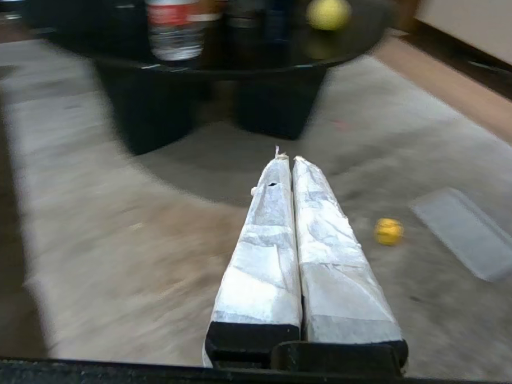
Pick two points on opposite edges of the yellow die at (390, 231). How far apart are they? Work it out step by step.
Actual span: about 6.7 cm
Endpoints: (375, 229), (402, 234)
Apparent span = sqrt((402 - 375)^2 + (234 - 229)^2) = 27 px
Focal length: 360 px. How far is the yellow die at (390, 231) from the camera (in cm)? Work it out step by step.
Distance = focal length * actual span / apparent span = 360 * 6.7 / 27 = 89.3 cm
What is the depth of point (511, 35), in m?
1.488
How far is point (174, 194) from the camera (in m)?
0.981
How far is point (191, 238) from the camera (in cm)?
88.6
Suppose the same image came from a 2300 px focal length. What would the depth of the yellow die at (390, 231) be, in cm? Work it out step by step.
Distance = focal length * actual span / apparent span = 2300 * 6.7 / 27 = 570.7 cm
